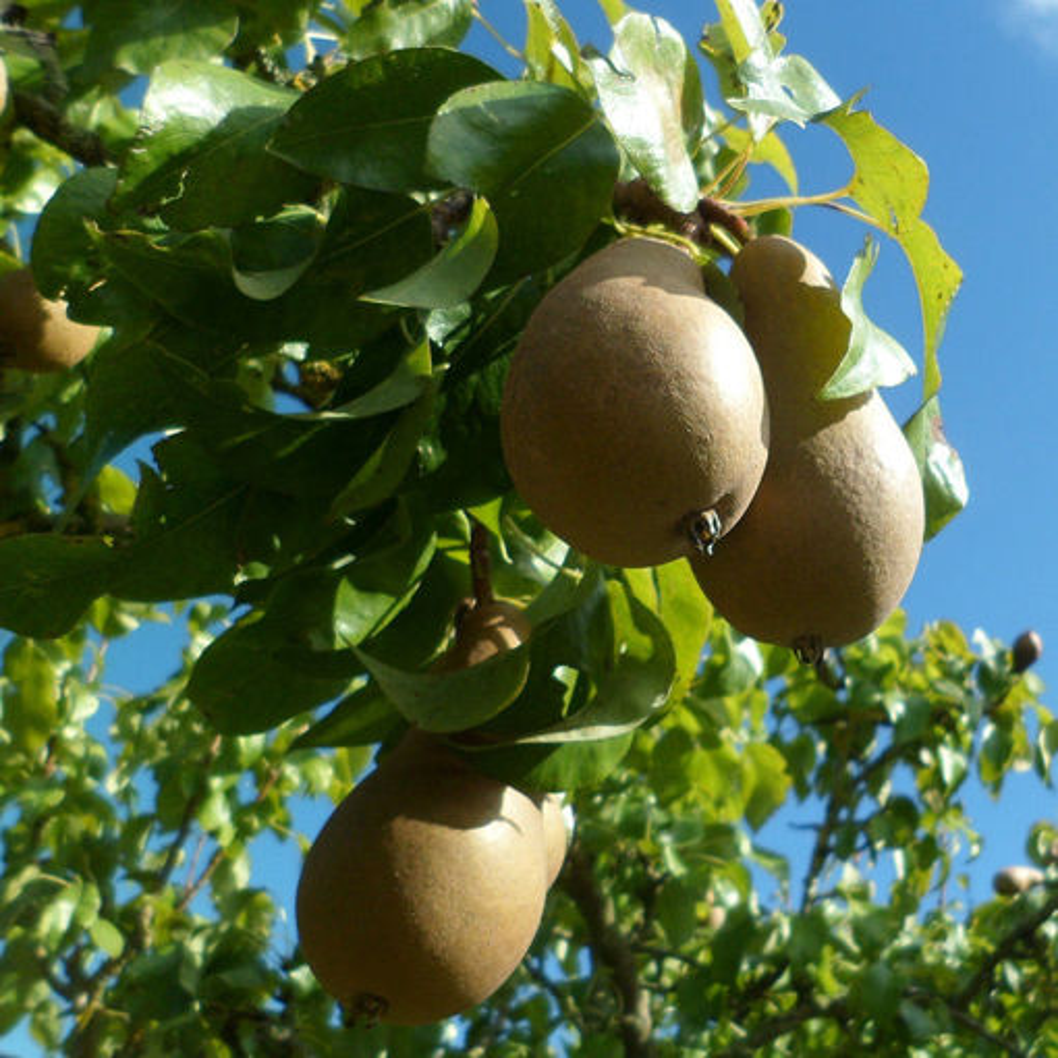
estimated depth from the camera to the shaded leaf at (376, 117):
54.0 centimeters
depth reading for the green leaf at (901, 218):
55.3 centimeters
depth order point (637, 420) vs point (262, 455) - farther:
Point (262, 455)
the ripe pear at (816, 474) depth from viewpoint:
50.9 centimeters
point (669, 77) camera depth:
54.6 centimeters
